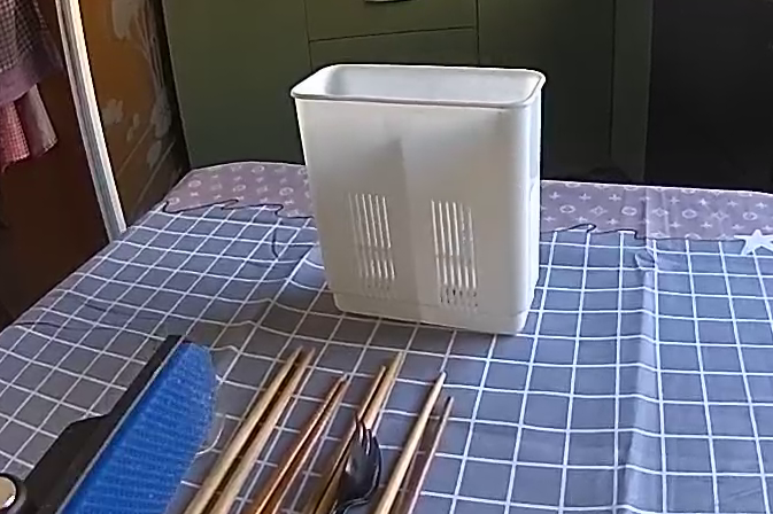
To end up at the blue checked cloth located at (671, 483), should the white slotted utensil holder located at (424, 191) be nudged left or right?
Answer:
right
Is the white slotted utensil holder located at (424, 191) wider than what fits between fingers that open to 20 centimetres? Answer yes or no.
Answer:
No
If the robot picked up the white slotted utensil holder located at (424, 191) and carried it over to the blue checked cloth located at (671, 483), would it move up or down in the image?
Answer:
down
